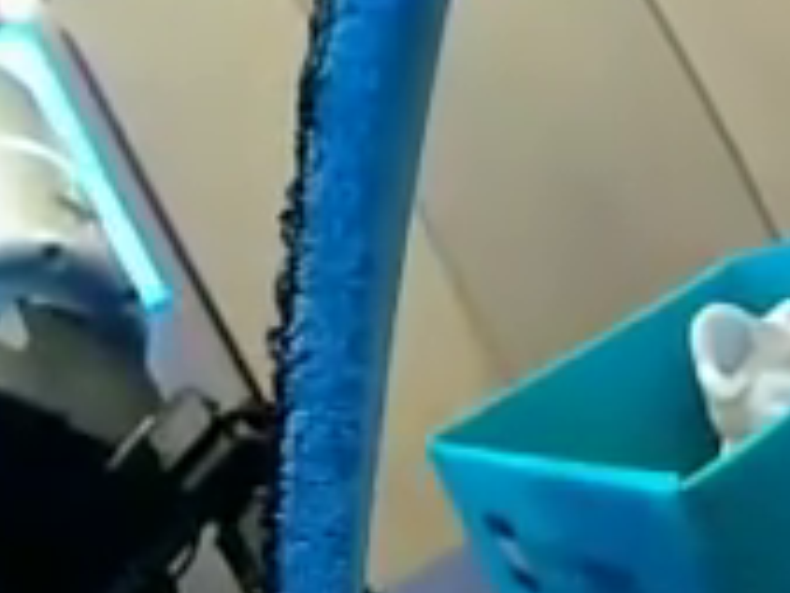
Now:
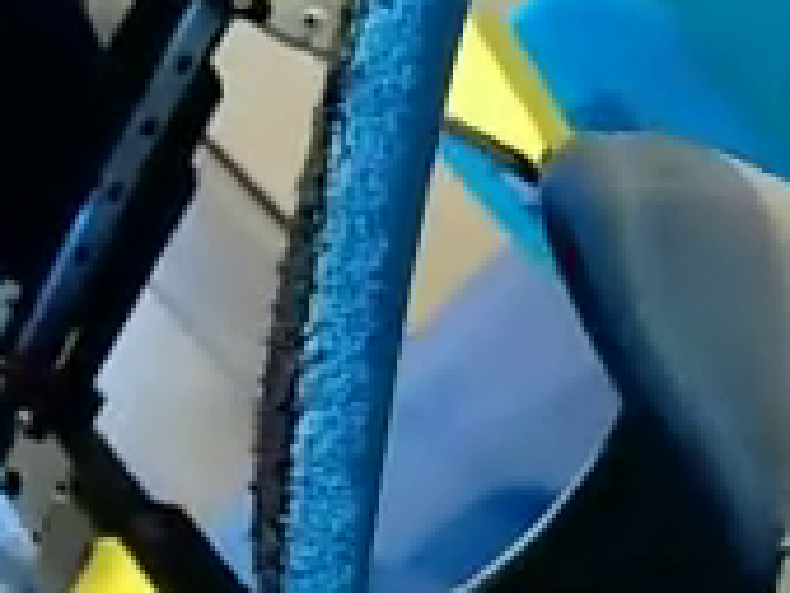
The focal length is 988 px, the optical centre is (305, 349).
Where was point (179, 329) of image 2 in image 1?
hidden
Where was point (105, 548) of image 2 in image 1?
out of view
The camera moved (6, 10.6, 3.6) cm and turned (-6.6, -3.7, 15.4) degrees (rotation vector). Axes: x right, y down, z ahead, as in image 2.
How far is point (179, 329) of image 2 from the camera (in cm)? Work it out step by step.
Same point in image 1: hidden, so can't triangulate
Depth ≈ 196.8 cm
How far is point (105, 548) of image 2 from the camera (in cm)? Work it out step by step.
Same point in image 1: out of view, so can't triangulate
Depth ≈ 18.7 cm
